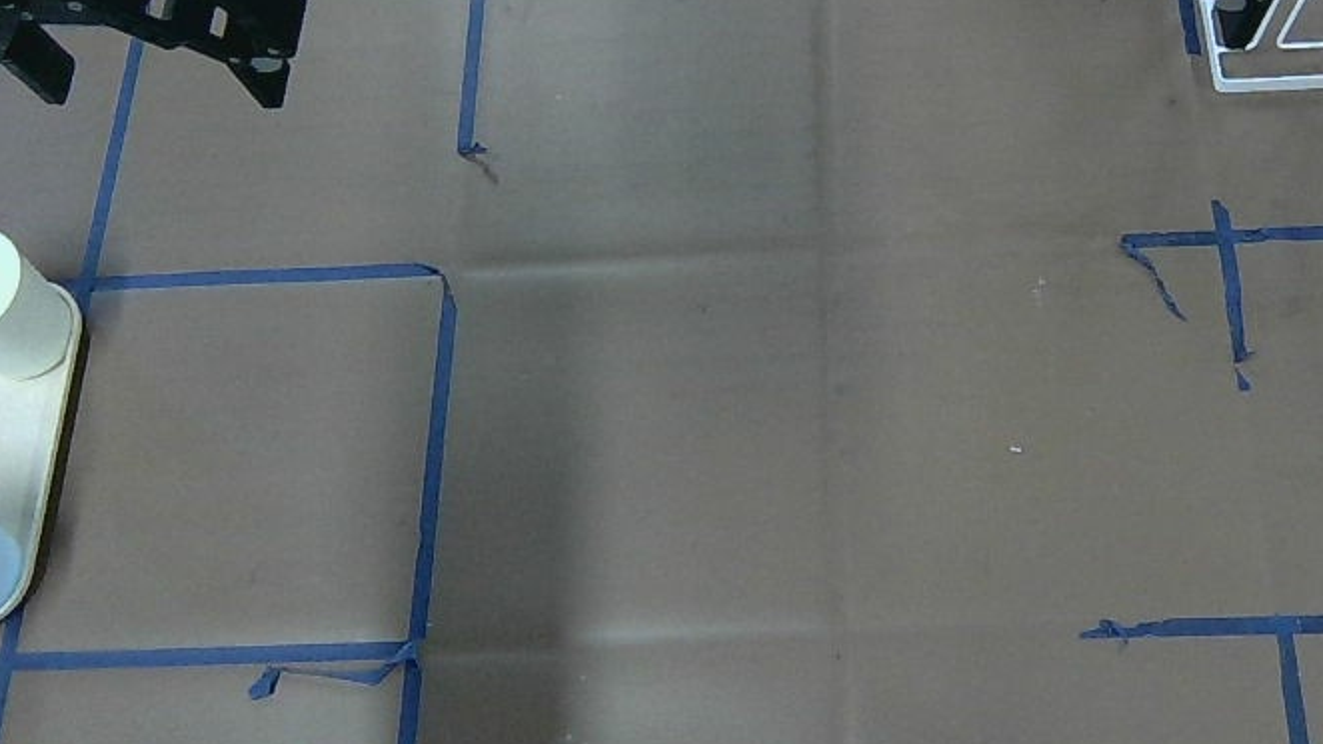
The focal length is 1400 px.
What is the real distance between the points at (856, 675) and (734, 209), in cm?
30.2
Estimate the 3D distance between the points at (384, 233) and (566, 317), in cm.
13.9
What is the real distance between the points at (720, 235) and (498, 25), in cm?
23.1
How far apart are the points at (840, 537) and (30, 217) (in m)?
0.58
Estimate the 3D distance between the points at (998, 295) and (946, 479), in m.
0.12
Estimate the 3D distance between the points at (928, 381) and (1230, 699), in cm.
24.4
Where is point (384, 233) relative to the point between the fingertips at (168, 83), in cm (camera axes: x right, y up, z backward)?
-1.1, -5.2, -33.4
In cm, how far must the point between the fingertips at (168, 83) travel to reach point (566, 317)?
33.8
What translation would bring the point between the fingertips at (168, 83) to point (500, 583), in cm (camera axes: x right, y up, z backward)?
8.6, -25.7, -23.3
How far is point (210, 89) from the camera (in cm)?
96.1
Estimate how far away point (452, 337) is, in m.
0.88
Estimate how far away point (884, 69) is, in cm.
93.9
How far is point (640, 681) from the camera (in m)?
0.78
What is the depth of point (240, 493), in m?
0.84
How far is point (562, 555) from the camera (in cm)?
81.3
